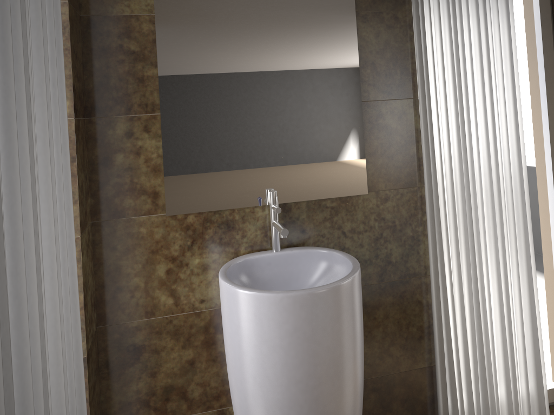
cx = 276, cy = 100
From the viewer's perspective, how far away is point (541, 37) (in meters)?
2.17

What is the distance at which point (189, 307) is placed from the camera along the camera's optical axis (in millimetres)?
1664

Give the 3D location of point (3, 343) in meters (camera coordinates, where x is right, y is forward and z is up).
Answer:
(-0.36, 0.61, -0.32)

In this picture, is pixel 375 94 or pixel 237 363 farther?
pixel 375 94

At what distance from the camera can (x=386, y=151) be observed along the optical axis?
186cm

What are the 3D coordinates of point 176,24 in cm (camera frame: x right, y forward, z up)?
(-36, 168, 27)

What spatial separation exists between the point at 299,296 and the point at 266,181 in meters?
0.51

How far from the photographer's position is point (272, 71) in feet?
5.77

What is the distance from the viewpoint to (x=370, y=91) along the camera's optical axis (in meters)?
1.85

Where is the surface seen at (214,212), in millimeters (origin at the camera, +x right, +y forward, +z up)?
(-227, 1698, -409)

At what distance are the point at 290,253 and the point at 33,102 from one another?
3.73ft

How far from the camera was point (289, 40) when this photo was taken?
1.78 meters

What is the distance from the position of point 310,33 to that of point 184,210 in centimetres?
81

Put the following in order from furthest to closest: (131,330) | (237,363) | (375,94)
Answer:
(375,94) → (131,330) → (237,363)

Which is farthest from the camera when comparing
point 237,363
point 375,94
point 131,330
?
point 375,94

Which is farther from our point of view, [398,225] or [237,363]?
[398,225]

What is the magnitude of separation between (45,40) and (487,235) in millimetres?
1800

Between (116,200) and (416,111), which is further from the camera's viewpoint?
(416,111)

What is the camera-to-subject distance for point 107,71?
163 cm

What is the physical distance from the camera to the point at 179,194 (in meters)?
1.66

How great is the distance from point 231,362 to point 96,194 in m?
0.70

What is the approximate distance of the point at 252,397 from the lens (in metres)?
1.34

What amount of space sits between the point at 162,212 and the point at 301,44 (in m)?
0.80
